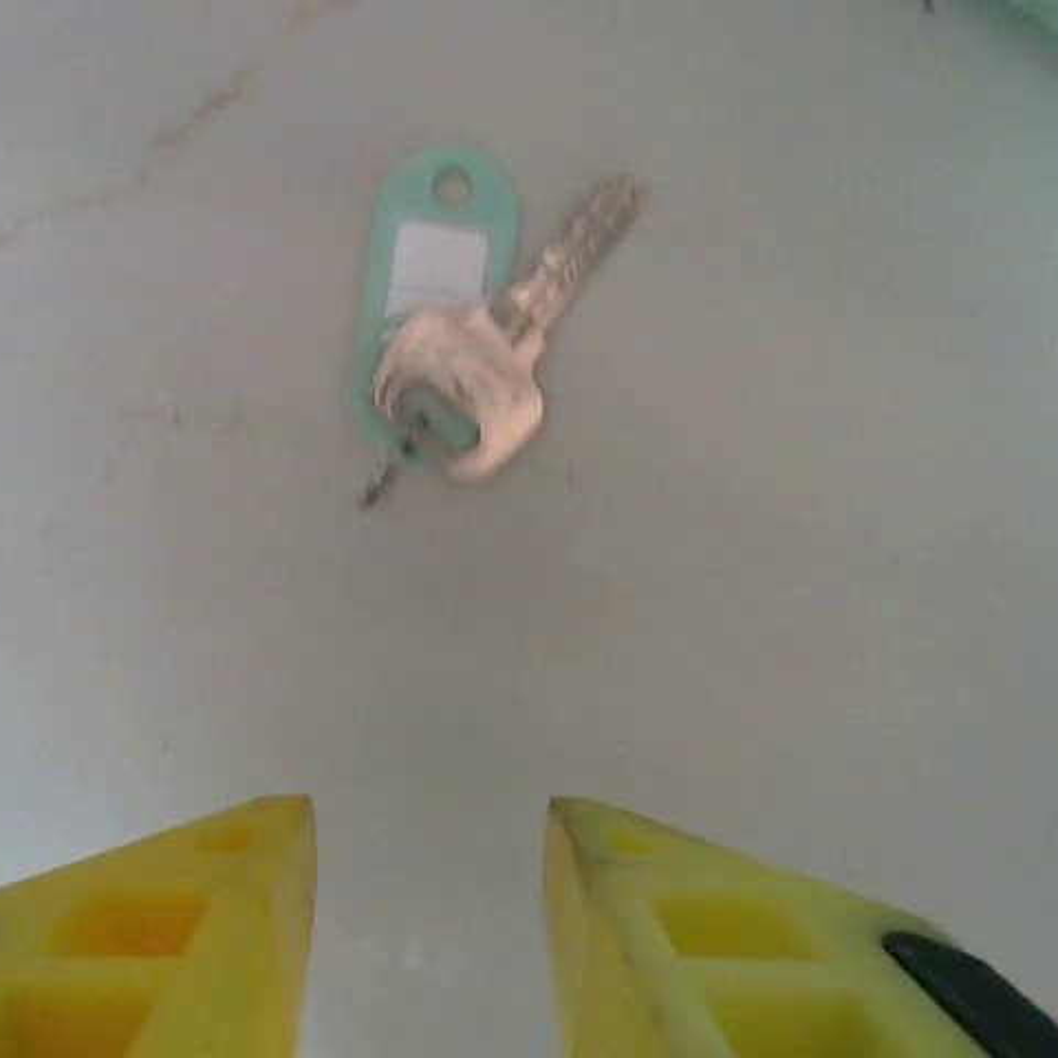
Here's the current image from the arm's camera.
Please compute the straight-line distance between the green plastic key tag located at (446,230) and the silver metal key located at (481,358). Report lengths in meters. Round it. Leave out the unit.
0.02
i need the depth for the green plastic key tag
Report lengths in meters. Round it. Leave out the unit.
0.13
